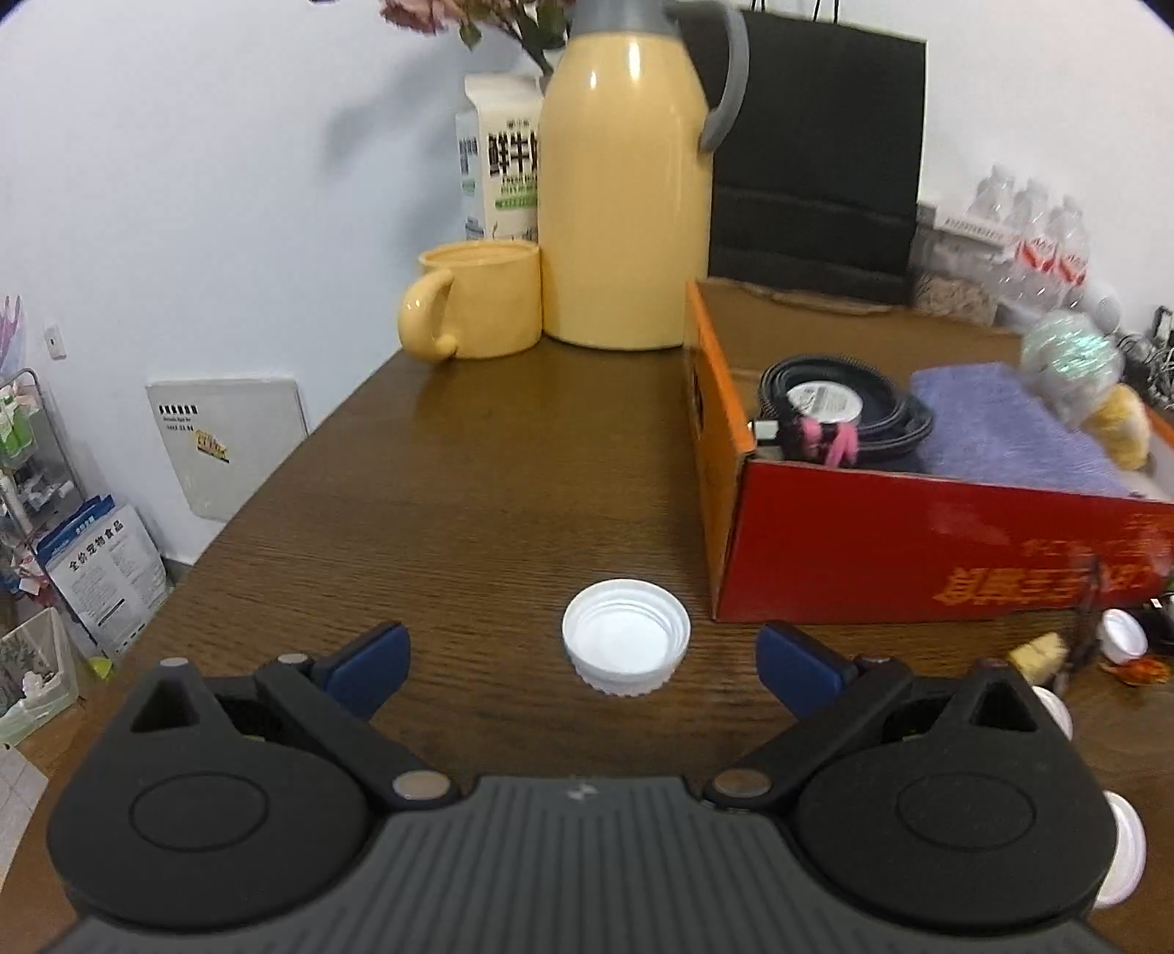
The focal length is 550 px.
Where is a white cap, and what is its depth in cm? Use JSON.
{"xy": [625, 630], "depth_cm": 17.3}
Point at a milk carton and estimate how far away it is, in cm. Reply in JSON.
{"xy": [499, 124], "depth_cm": 39.4}
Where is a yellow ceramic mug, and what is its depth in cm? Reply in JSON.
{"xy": [475, 303], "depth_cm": 38.0}
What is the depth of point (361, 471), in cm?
28.1
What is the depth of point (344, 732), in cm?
7.0
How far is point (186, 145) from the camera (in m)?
0.56
